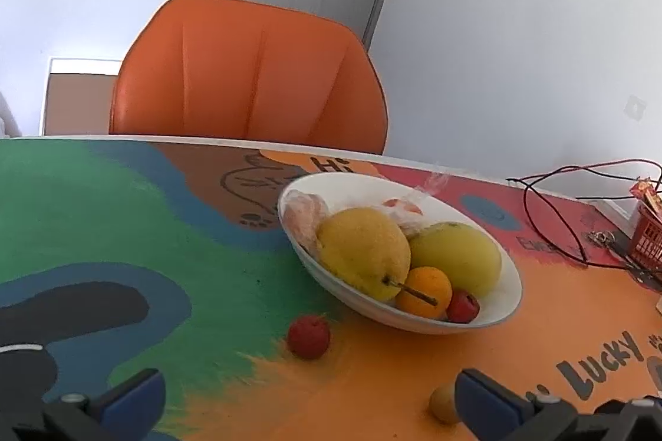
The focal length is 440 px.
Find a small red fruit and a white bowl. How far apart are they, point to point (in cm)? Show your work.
Small red fruit: pixel (308, 336), depth ≈ 25.1 cm
White bowl: pixel (346, 184), depth ≈ 39.4 cm
Gap in the image plane ≈ 12.0 cm
Depth gap = 39.4 − 25.1 = 14.3 cm
Straight-line distance = √(gap in the image plane² + depth gap²) = √(12.0² + 14.3²) = 18.7 cm
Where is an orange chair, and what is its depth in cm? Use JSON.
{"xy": [253, 75], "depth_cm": 72.1}
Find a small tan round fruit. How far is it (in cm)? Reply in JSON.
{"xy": [443, 402], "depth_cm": 23.3}
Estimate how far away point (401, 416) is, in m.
0.239
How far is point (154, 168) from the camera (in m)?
0.404
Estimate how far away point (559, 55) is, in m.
0.969
